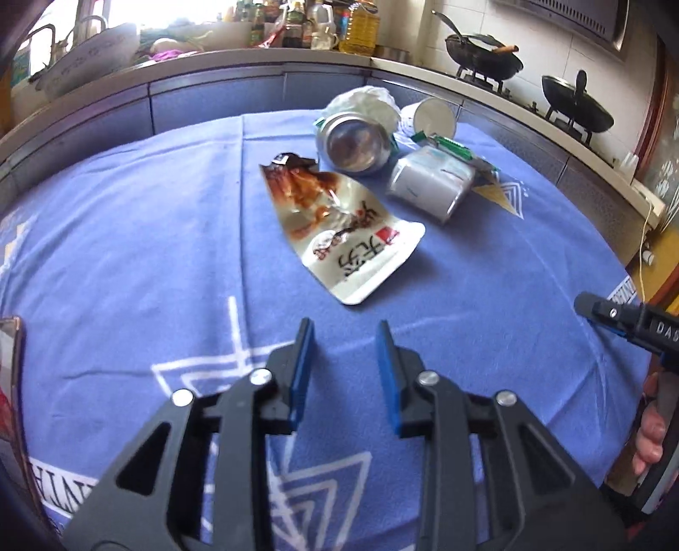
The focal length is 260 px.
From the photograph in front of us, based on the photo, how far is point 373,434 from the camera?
9.9 centimetres

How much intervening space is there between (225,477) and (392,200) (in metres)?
0.22

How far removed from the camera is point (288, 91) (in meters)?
0.63

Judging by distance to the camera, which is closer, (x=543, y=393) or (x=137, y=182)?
(x=543, y=393)

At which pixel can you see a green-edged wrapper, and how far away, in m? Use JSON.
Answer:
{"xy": [454, 148], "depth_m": 0.233}

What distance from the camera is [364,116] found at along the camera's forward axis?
0.668ft

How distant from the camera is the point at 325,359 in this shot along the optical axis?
0.396 ft

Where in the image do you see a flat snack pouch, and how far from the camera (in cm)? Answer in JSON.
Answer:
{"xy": [340, 229], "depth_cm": 16.8}

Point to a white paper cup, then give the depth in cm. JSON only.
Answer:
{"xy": [431, 119], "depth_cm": 27.3}

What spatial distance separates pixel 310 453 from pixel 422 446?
51 mm

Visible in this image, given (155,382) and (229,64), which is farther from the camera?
(229,64)

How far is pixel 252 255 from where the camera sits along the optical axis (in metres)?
0.15

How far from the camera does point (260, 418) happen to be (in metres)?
0.07

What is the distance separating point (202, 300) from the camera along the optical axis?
12.8cm

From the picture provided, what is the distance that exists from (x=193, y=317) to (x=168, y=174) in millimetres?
176

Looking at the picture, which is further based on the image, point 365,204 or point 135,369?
point 365,204

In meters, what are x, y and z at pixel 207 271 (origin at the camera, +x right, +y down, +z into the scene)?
(-0.080, 0.002, 0.141)

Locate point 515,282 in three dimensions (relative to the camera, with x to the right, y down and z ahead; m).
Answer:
(0.138, 0.012, 0.178)

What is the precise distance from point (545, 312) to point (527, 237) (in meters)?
0.10

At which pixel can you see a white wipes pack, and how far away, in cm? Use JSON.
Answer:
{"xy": [429, 187], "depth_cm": 19.2}

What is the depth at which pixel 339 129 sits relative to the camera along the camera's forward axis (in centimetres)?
20.5

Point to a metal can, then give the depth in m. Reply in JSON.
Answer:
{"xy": [352, 144], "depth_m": 0.211}

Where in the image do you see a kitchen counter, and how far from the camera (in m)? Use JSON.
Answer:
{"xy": [212, 64], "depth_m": 0.410}
